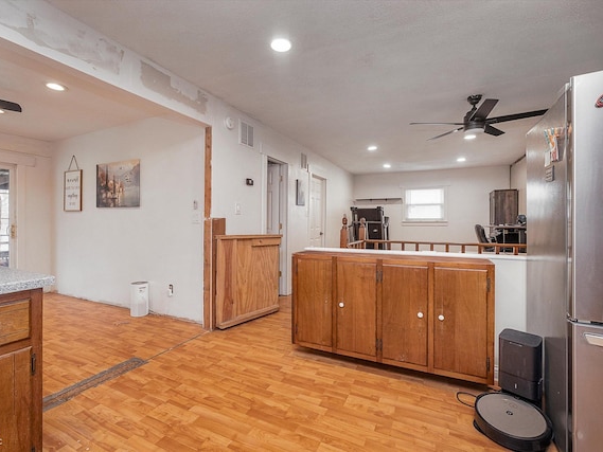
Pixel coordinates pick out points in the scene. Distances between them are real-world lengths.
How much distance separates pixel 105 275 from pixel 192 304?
67.2 inches

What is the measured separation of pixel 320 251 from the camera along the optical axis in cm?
285

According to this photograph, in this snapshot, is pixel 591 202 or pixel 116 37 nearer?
pixel 591 202

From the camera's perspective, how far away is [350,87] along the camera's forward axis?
3005 mm

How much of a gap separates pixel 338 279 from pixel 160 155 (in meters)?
2.70

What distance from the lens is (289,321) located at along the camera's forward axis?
356cm

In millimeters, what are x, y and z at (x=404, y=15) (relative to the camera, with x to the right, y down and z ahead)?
(672, -1378, 1952)

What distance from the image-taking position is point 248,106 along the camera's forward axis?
11.5ft

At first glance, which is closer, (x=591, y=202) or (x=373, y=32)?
(x=591, y=202)

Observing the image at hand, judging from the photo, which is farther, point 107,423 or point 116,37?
point 116,37

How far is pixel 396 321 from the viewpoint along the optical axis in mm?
2261

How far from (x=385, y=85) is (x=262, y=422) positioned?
3.02m

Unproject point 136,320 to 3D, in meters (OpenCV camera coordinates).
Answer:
(-1.95, 1.11, 3.47)

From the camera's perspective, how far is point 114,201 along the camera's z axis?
4.04 metres

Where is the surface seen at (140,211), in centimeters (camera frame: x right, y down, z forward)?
(-208, -19, 381)

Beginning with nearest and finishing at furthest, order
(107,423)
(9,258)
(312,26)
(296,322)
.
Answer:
(107,423) → (312,26) → (296,322) → (9,258)

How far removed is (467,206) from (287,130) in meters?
5.43

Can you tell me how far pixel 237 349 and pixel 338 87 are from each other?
273cm

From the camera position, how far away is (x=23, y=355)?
120cm

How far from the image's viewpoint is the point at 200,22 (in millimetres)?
2024

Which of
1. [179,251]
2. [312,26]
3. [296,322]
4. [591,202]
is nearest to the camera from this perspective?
[591,202]

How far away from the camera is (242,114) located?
370 centimetres

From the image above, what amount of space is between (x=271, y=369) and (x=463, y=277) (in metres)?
1.59
